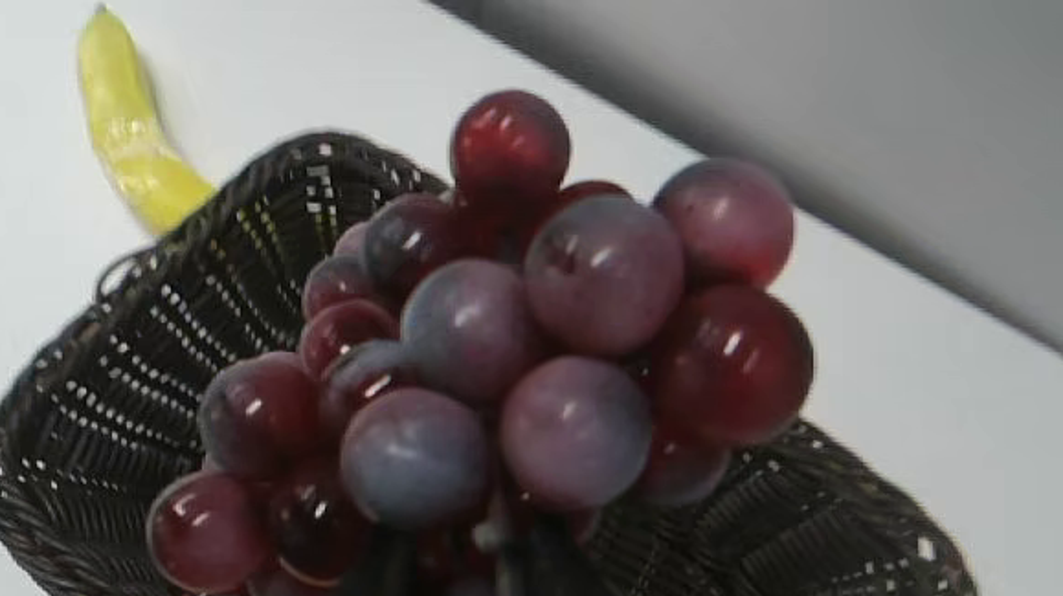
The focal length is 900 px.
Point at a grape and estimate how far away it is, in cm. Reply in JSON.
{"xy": [726, 206], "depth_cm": 11.9}
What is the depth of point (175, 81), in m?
0.494
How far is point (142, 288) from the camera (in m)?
0.348
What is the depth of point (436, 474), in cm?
10.7
